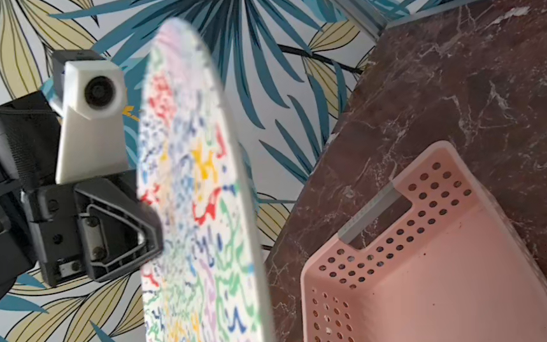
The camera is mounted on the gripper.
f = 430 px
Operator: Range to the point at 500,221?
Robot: 12.2 inches
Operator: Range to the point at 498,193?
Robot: 16.6 inches
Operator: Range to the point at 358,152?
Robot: 26.6 inches
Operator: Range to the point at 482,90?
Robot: 20.3 inches
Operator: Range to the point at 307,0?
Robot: 32.5 inches
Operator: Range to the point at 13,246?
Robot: 13.6 inches
